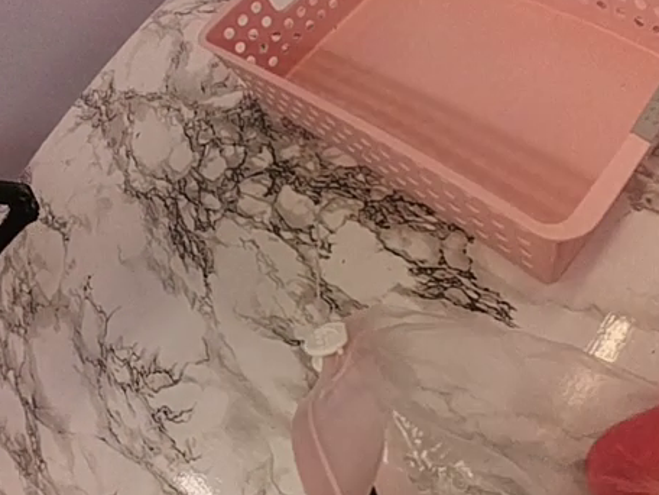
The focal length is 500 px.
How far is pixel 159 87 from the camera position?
0.473 metres

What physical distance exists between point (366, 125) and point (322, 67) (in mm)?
173

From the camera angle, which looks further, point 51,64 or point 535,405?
point 51,64

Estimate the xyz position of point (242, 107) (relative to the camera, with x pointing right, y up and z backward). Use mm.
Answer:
(-74, 118, -405)

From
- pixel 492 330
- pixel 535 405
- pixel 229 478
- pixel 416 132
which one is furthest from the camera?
pixel 416 132

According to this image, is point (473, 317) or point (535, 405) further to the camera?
point (473, 317)

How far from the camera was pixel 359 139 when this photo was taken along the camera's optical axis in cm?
27.7

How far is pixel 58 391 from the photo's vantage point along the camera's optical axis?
361 mm

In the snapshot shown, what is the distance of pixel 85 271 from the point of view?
1.322ft

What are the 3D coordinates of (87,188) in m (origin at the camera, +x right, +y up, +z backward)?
(-0.240, 0.059, -0.453)

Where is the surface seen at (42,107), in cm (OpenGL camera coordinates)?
(-39.0, 19.1, -58.4)

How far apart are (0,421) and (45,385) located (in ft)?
0.258

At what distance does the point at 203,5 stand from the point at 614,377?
21.20 inches

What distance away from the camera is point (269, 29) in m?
0.362

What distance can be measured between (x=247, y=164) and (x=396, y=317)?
172 mm

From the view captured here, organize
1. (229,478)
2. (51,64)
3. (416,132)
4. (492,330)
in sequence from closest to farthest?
1. (492,330)
2. (229,478)
3. (416,132)
4. (51,64)

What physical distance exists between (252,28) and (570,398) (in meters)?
0.328

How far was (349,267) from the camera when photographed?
306mm

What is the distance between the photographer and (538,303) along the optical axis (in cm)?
25.2

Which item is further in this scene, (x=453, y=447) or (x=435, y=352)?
(x=435, y=352)

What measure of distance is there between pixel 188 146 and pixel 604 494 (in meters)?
0.392

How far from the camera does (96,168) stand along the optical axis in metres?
0.460

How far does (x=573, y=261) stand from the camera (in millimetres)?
253
